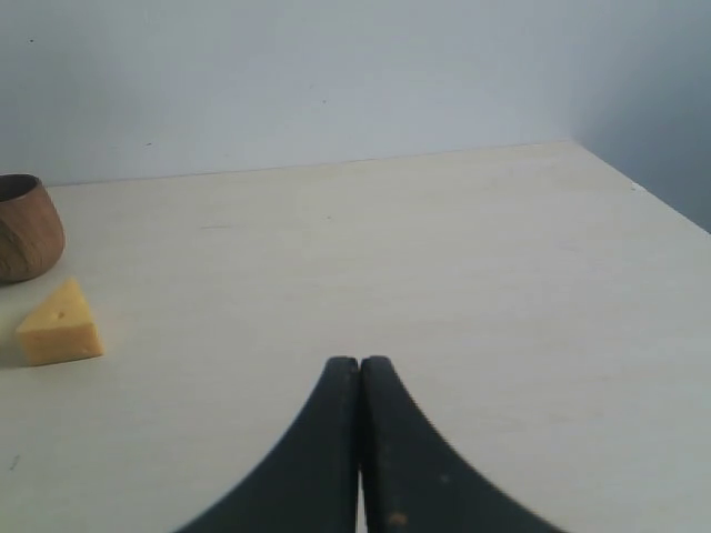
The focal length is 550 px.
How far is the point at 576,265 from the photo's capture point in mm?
483

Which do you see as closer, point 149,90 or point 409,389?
point 409,389

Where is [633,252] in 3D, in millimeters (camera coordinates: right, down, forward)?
(254, 7, 501)

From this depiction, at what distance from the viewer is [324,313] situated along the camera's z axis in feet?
1.420

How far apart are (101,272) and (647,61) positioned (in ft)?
2.231

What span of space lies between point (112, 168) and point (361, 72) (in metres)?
0.319

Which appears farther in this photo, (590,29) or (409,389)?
(590,29)

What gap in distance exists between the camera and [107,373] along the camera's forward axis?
38.2cm

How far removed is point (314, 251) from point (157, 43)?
0.971ft

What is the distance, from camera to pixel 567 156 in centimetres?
70.2

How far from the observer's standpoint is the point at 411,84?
2.183ft

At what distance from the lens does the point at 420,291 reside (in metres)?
0.456

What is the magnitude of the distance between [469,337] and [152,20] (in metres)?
0.462

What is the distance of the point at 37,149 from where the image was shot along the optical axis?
0.636 m

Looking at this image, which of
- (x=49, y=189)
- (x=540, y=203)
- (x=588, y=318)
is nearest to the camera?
(x=588, y=318)

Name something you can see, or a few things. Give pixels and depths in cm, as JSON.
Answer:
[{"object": "cheese wedge", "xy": [60, 324], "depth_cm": 37.8}]

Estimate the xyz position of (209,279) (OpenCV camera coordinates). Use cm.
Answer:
(-12.6, 3.0, 47.9)

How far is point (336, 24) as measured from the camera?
24.20 inches
